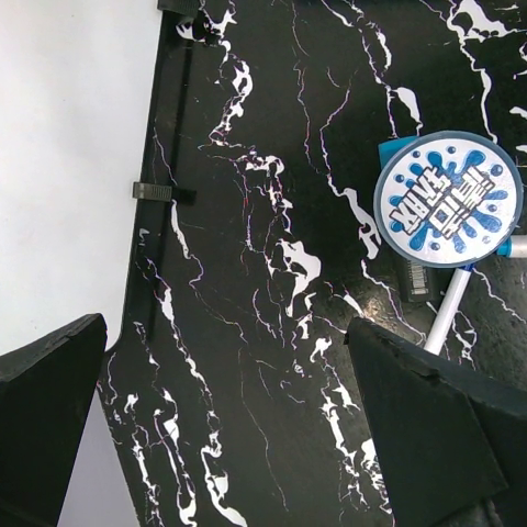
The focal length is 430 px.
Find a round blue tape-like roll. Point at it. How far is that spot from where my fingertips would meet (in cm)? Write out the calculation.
Where the fingertips would meet: at (226, 323), depth ≈ 14.9 cm
Round blue tape-like roll: at (448, 194), depth ≈ 20.0 cm
Ahead = object depth - fingertip depth = 20.0 - 14.9 = 5.1 cm
Right of the fingertips ≈ 10.3 cm
Down from the fingertips ≈ -5.3 cm
Straight-line distance = sqrt(ahead^2 + right^2 + down^2) = sqrt(5.1^2 + 10.3^2 + (-5.3)^2) = 12.7 cm
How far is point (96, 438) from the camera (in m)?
0.419
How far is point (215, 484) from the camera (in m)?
0.362
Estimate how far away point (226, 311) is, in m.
0.350
